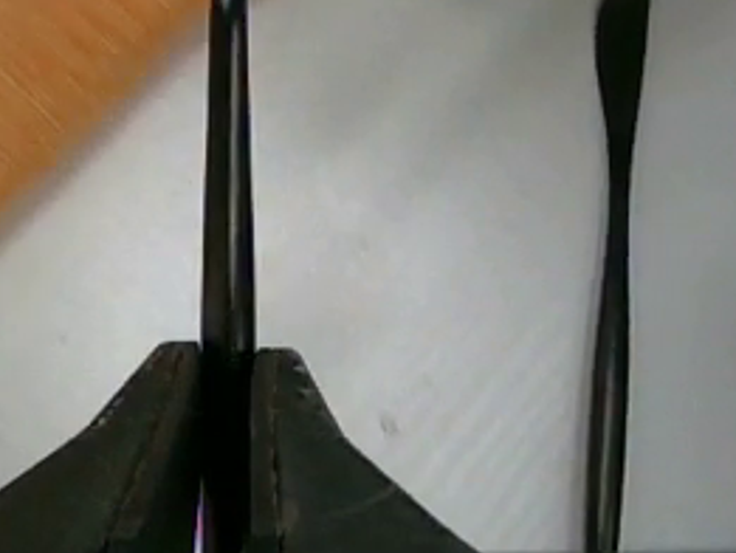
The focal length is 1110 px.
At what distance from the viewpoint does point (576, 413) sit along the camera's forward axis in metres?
0.300

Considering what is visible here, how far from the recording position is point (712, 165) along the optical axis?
1.082ft

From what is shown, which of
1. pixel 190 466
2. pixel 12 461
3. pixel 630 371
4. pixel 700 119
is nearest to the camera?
pixel 190 466

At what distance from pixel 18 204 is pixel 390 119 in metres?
0.110

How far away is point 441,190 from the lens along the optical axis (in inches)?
12.56

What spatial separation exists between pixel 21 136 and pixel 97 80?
2.6cm

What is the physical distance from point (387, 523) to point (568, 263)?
0.772 ft

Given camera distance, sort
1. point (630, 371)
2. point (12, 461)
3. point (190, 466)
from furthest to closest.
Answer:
1. point (630, 371)
2. point (12, 461)
3. point (190, 466)

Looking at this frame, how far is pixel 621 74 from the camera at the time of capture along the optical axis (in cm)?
33.7

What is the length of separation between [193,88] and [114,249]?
0.181 feet

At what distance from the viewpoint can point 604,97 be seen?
334 mm

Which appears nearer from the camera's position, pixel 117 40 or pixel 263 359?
pixel 263 359

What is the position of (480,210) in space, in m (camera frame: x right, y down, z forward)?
(0.032, -0.019, 0.318)

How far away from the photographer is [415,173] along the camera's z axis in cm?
32.0

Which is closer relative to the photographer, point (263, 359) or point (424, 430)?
point (263, 359)

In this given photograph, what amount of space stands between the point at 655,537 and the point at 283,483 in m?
0.217

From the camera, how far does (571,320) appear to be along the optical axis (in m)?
0.309

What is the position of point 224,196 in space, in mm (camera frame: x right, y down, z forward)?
(-19, -11, 145)

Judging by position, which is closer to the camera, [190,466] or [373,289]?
[190,466]

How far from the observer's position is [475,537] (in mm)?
286

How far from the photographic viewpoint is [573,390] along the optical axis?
0.302 meters

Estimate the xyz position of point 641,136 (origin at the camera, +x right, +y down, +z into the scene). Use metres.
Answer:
(0.080, -0.041, 0.331)

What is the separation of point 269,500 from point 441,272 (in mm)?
220
